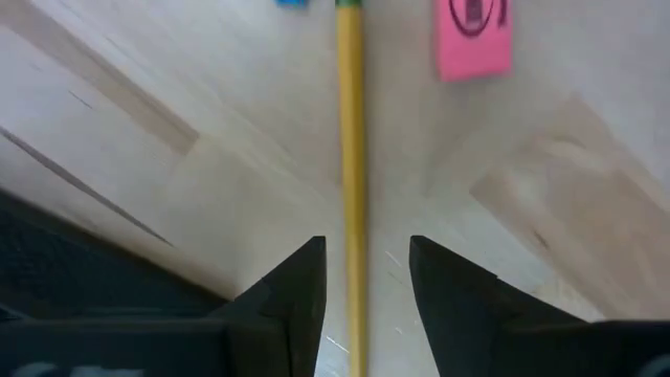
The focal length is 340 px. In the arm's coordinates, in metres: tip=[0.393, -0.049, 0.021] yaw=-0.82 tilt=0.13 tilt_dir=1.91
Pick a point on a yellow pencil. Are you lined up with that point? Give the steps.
Yellow pencil: at (351, 157)
Going straight down, the gripper lands at: (370, 238)
Offset right in the picture: about -0.006 m
Offset up in the picture: about 0.029 m
Picture right, in the arm's axes = (cos(yaw), sin(yaw)) = (cos(-0.82), sin(-0.82)) = (0.682, -0.731)
Picture up, in the arm's axes = (-sin(yaw), cos(yaw)) = (0.731, 0.682)
Move = offset right * picture right + offset up * picture up = -0.006 * (0.682, -0.731) + 0.029 * (0.731, 0.682) = (0.017, 0.024) m
New position = tip + move = (0.393, -0.049) + (0.017, 0.024) = (0.410, -0.025) m
Length of the move = sqrt(0.017^2 + 0.024^2) = 0.029 m
Lined up (within 0.02 m)? 0.029 >= 0.02, so no
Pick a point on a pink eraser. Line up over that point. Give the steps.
Pink eraser: at (473, 39)
Going straight down, the gripper lands at: (370, 238)
Offset right in the picture: about 0.027 m
Offset up in the picture: about 0.062 m
Picture right, in the arm's axes = (cos(yaw), sin(yaw)) = (cos(-0.82), sin(-0.82)) = (0.682, -0.731)
Picture up, in the arm's axes = (-sin(yaw), cos(yaw)) = (0.731, 0.682)
Move = offset right * picture right + offset up * picture up = 0.027 * (0.682, -0.731) + 0.062 * (0.731, 0.682) = (0.064, 0.023) m
New position = tip + move = (0.393, -0.049) + (0.064, 0.023) = (0.457, -0.026) m
Length of the move = sqrt(0.064^2 + 0.023^2) = 0.068 m
Lined up before the move (within 0.02 m)? 0.068 >= 0.02, so no
